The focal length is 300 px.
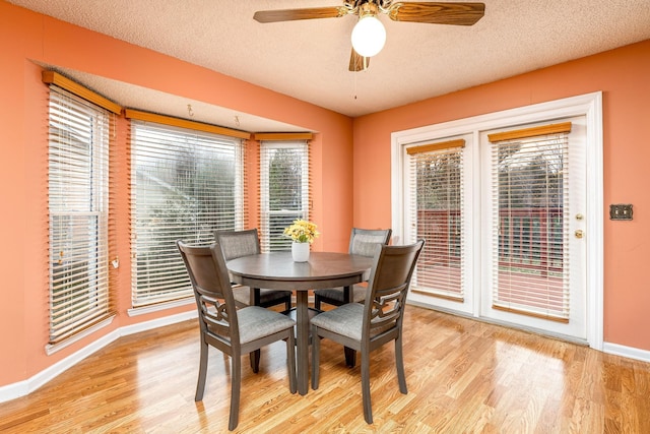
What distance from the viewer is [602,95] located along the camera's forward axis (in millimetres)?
2484

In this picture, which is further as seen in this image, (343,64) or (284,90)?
(284,90)

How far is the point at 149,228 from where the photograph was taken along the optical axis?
9.80ft

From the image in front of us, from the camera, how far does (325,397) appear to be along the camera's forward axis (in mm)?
1863

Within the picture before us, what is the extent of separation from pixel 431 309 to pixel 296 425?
2.42 m

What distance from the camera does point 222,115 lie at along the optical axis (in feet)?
10.2

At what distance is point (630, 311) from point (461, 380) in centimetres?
158

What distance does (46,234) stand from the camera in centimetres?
210

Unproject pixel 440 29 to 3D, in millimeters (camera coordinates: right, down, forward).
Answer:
(840, -1362, 2172)

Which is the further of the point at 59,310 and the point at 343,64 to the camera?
the point at 343,64

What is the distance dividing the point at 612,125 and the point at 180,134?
13.1 feet

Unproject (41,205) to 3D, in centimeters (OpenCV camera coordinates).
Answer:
(-196, -8, 206)

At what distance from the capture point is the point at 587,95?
2.54 m

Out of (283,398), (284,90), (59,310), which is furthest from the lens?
(284,90)

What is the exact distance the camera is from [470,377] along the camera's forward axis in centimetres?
210

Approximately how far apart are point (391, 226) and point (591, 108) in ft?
7.17

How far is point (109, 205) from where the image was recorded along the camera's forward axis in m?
2.71

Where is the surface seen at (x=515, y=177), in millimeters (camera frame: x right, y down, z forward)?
(1911, -397, 2990)

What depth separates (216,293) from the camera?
5.39ft

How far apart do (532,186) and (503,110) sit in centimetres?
82

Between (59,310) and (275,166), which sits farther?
(275,166)

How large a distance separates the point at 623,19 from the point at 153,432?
3.90 metres

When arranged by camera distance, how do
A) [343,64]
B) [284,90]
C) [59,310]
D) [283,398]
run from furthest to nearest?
[284,90] > [343,64] > [59,310] > [283,398]
